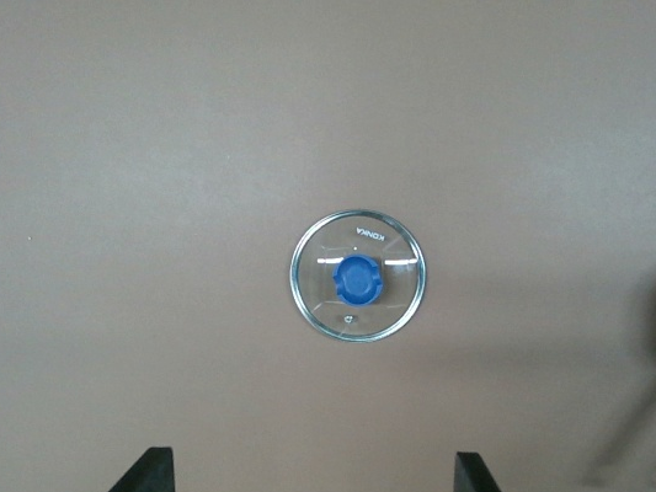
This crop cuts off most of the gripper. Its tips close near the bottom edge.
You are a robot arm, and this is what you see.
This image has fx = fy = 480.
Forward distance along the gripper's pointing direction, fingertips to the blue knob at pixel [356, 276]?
405 millimeters
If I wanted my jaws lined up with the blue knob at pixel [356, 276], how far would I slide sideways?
23 millimeters to the right
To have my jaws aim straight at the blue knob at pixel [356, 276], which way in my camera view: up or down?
Up
